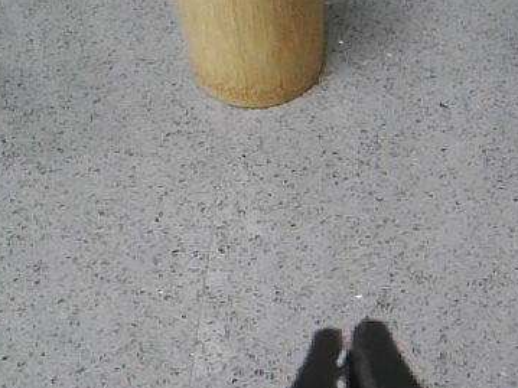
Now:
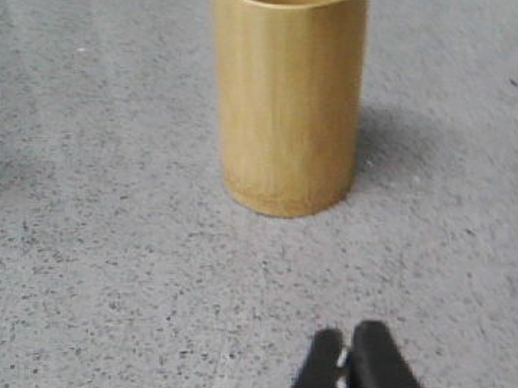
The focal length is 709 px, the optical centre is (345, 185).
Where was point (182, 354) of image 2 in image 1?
[174, 252]
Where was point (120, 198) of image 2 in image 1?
[93, 102]
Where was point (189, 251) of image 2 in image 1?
[168, 151]
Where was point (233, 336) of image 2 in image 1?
[220, 232]
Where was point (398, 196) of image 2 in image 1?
[372, 75]
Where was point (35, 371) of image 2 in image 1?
[37, 282]
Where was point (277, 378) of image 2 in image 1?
[266, 267]
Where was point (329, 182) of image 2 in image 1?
[300, 69]
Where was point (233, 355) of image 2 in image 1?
[222, 249]
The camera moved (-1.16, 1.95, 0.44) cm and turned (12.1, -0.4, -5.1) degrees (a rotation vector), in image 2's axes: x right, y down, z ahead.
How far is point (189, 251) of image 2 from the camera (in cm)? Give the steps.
Match in image 1: (168, 151)
Lens distortion: small
Corrected for the turn = (168, 151) rotated by (-12.1, 0.4, 5.1) degrees = (169, 286)
Disparity in y = 286 - 251 = 35 px
Pixels from centre = 286 - 185 = 101 px
Depth = (focal length * move down - pixels from centre * move ahead) / disparity = (709 * 1.95 - 101 * 0.44) / 35 = (1382.55 - 44.44) / 35 = 1338.11 / 35 = 38.2 cm
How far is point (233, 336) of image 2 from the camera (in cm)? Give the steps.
Match in image 1: (220, 232)
Lens distortion: small
Corrected for the turn = (220, 232) rotated by (-12.1, 0.4, 5.1) degrees = (210, 375)
Disparity in y = 375 - 336 = 39 px
Pixels from centre = 375 - 185 = 190 px
Depth = (focal length * move down - pixels from centre * move ahead) / disparity = (709 * 1.95 - 190 * 0.44) / 39 = (1382.55 - 83.6) / 39 = 1298.95 / 39 = 33.3 cm
